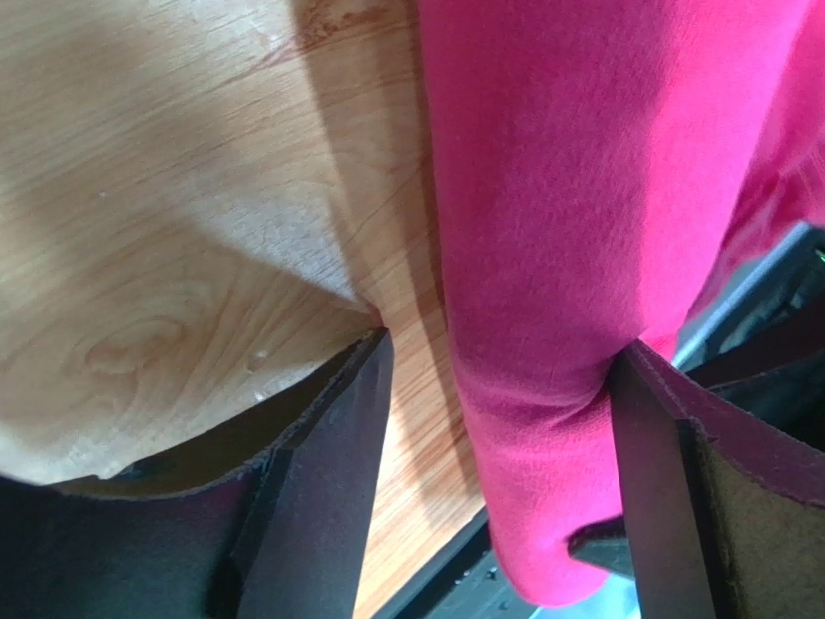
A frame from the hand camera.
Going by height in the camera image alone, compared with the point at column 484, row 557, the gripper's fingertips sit higher.
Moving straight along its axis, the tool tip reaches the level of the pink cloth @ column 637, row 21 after 0.01 metres.
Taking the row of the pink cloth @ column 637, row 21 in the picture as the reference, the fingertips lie below it.
